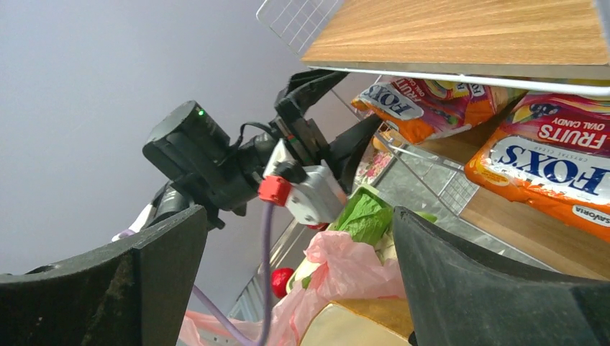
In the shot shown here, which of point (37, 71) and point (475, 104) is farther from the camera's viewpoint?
point (37, 71)

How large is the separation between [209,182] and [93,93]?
0.527 meters

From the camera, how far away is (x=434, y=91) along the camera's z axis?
0.335 meters

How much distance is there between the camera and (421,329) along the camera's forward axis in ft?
0.352

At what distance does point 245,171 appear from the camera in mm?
322

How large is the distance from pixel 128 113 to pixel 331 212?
63.8cm

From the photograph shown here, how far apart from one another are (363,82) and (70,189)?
793mm

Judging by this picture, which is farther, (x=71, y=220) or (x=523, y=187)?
(x=71, y=220)

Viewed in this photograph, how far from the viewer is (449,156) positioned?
347mm

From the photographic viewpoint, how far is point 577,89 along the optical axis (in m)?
0.124

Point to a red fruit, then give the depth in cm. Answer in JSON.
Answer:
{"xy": [283, 281], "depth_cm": 75.1}

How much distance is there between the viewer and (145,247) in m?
0.092

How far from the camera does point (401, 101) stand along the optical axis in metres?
0.345

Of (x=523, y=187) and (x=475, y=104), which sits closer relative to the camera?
(x=523, y=187)

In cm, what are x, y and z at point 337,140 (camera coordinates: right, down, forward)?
(3.1, -3.5, 35.7)

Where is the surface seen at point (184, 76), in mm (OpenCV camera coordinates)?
(-292, -219, 718)

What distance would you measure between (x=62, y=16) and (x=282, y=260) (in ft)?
2.470

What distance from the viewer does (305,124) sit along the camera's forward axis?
30.4cm
